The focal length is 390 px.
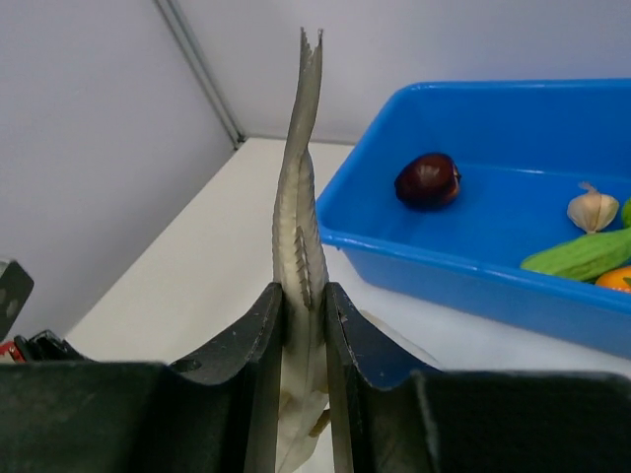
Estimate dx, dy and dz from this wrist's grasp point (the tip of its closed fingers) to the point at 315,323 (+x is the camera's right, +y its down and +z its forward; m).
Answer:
(0.004, 0.008, -0.020)

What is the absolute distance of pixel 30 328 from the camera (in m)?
0.650

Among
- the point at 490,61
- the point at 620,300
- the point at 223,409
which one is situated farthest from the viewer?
the point at 490,61

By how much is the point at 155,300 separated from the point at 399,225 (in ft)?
1.305

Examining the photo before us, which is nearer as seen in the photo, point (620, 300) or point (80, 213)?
point (620, 300)

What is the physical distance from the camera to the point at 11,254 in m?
0.606

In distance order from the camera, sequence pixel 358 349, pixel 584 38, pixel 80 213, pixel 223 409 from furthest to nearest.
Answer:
pixel 80 213, pixel 584 38, pixel 358 349, pixel 223 409

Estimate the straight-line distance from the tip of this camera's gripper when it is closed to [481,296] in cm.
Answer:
28.0

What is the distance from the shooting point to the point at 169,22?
0.728 m

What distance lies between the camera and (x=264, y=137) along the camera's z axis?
2.888 ft

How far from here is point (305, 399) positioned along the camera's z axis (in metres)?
0.137

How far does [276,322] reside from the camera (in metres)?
0.103

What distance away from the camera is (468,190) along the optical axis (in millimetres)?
555

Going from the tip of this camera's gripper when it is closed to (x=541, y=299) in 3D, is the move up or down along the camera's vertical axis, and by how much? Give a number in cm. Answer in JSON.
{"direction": "down", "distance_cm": 3.0}

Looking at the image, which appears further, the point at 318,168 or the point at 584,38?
the point at 318,168

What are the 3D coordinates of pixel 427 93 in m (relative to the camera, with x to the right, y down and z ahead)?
(0.159, -0.208, 0.545)

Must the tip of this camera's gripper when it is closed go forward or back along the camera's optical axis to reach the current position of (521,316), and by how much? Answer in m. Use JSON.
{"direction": "forward", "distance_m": 0.228}

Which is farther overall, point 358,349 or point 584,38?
point 584,38

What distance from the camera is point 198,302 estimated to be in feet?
1.904

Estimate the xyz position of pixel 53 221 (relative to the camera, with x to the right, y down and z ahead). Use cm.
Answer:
(-44.2, -3.1, 64.5)

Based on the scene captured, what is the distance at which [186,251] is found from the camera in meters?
0.672

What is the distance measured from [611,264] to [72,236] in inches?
30.84

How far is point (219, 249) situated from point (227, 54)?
0.390 metres

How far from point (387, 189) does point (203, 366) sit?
19.55 inches

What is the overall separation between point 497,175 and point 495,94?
11.7 cm

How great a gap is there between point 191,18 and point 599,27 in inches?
25.61

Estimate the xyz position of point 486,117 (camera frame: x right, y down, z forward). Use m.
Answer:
(0.234, -0.167, 0.524)
